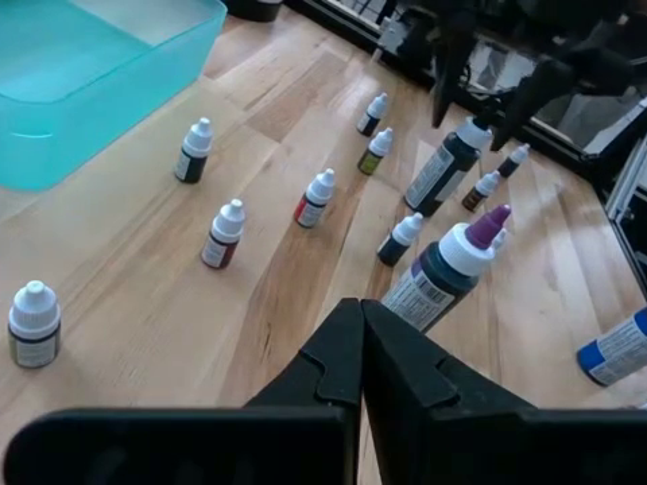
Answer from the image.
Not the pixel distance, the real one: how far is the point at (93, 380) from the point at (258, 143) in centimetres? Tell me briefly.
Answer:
The distance from the point at (93, 380) to the point at (258, 143) is 24.4 centimetres.
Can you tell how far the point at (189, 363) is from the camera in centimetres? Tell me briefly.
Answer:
The depth of the point at (189, 363) is 22.1 centimetres.
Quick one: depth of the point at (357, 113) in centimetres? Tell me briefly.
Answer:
The point at (357, 113) lies at roughly 51.5 centimetres from the camera.
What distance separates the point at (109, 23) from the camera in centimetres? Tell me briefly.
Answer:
The depth of the point at (109, 23) is 41.6 centimetres.
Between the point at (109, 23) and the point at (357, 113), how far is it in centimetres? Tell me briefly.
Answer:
The estimated distance from the point at (109, 23) to the point at (357, 113) is 27.0 centimetres.
